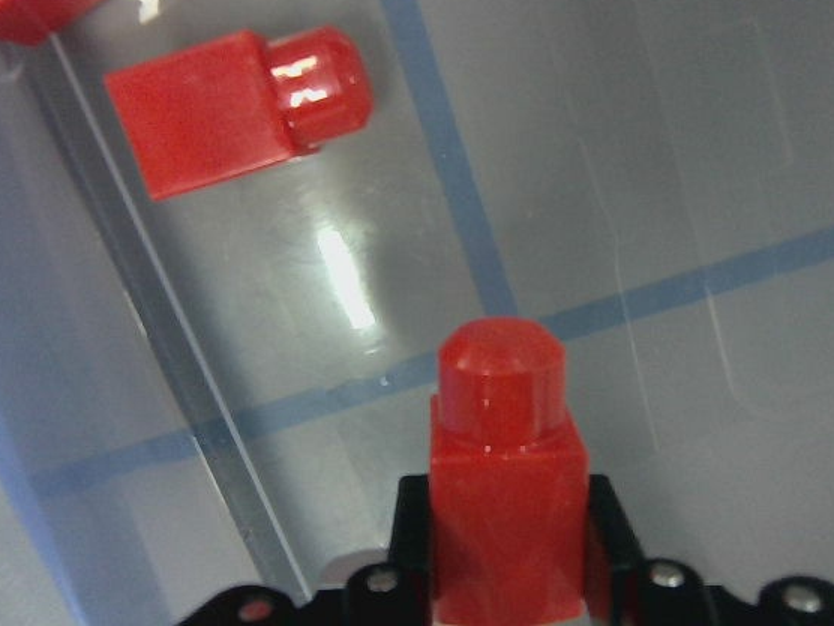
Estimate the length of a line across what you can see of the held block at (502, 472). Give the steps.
Actual size ≈ 3.0 cm
Opposite edges: (431, 472), (587, 472)
Size in the image = 587 - 431 = 156 px
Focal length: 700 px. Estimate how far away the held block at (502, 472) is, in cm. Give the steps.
Depth = focal length * actual size / size in the image = 700 * 3.0 / 156 = 13.5 cm
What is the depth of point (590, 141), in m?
0.198
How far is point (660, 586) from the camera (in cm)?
10.9
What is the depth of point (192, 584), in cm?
20.3
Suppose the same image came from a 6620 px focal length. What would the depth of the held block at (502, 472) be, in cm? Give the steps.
Depth = focal length * actual size / size in the image = 6620 * 3.0 / 156 = 127.3 cm
